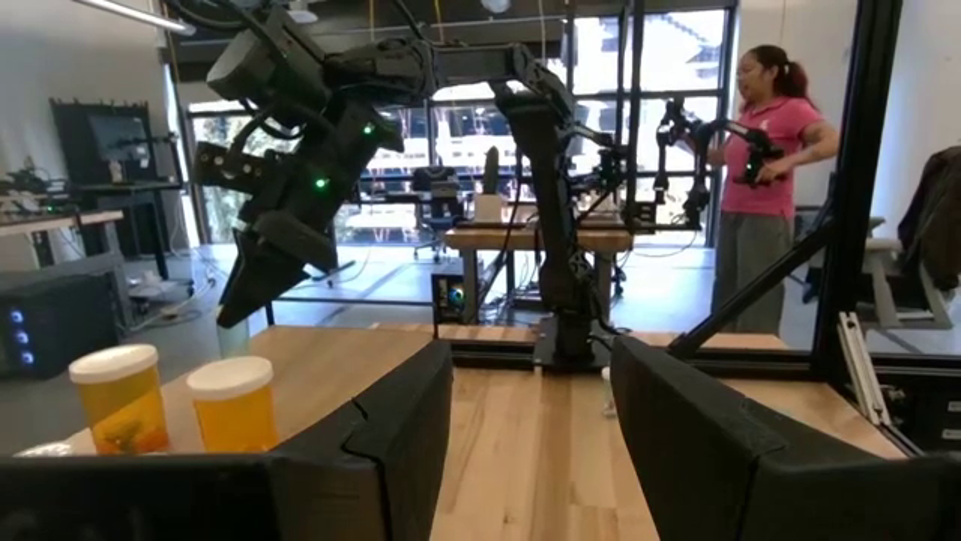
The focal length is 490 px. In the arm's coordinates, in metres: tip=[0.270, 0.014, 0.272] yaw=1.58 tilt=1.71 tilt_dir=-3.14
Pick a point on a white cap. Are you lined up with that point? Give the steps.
White cap: pixel (122, 361)
Spot straight below the gripper: below the image
Error right in the image ≈ -0.242 m
Error up in the image ≈ 0.185 m
Image right, in the arm's axes = (cos(yaw), sin(yaw)) = (cos(1.58), sin(1.58)) = (-0.009, 1.000)
Image up, in the arm's axes = (-sin(yaw), cos(yaw)) = (-1.000, -0.009)
Move = error right · image right + error up · image up = -0.242 · (-0.009, 1.000) + 0.185 · (-1.000, -0.009) = (-0.183, -0.244) m
Target = tip + move = (0.270, 0.014) + (-0.183, -0.244) = (0.087, -0.230) m
Length of the move = √((-0.183)² + (-0.244)²) = 0.305 m
Lined up (within 0.02 m)? 0.305 ≥ 0.02, so no
